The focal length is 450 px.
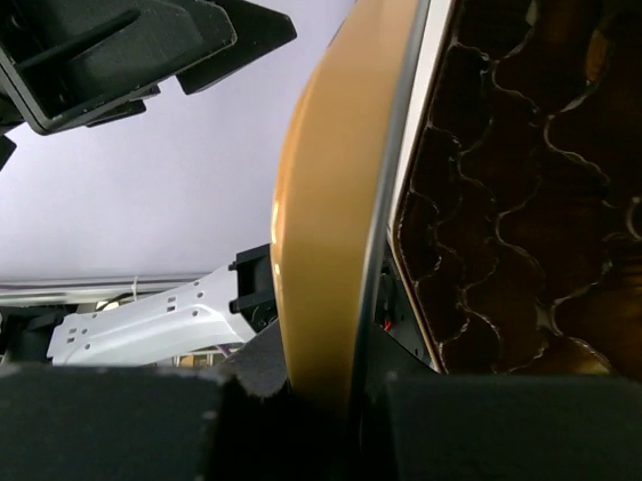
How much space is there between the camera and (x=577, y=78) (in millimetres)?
165

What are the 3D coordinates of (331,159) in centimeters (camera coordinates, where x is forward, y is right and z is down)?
(6.2, 0.2, -1.1)

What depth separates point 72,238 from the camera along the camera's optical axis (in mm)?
710

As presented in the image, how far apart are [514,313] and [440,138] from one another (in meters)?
0.099

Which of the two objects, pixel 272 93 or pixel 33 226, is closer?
pixel 272 93

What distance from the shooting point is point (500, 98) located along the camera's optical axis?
17.8 centimetres

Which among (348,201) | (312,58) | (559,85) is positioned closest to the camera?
(348,201)

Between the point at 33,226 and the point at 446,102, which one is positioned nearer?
the point at 446,102

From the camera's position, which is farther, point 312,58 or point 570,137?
point 312,58

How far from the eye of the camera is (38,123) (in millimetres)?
176

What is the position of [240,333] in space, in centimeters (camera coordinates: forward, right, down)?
(39.8, -7.1, 8.2)

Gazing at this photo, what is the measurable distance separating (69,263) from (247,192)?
316mm

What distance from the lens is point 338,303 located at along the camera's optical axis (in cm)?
6.6

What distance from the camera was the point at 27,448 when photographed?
0.031m

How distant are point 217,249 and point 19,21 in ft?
2.013

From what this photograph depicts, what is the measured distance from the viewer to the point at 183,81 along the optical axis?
265mm

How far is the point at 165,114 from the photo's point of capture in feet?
2.031

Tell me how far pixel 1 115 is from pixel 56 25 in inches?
3.72

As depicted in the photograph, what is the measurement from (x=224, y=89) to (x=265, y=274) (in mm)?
326

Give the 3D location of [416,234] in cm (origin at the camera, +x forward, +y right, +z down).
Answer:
(28.0, 6.0, -0.4)

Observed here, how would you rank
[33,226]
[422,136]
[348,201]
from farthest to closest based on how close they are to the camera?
1. [33,226]
2. [422,136]
3. [348,201]

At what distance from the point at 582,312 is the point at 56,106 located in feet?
0.673

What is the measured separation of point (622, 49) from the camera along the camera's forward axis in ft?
0.416
